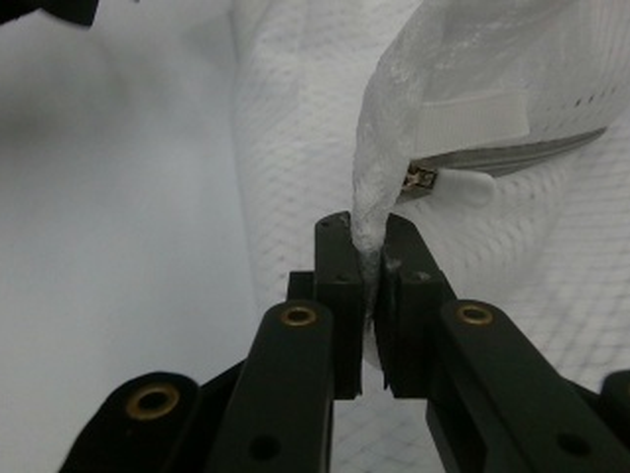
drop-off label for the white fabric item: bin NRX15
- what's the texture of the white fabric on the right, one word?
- mesh
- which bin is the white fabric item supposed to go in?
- bin NRX15
- What's the z-distance of point (x=10, y=235) from the camera? Tell me briefly.
- About 22.2 cm.
- Please report the distance between the lens and the grey zipper @ (x=510, y=158). Tell me briefly.
- Maybe 15.3 cm.
- Check whether point (x=178, y=186) lies at a greater depth than point (x=402, y=391). Reply YES or NO.
- YES
- How far from the grey zipper @ (x=510, y=158) is point (x=432, y=223)? Tell me briefly.
- Straight line: 4.2 cm.
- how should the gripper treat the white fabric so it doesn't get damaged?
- grip gently, don't yank it
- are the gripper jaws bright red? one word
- no
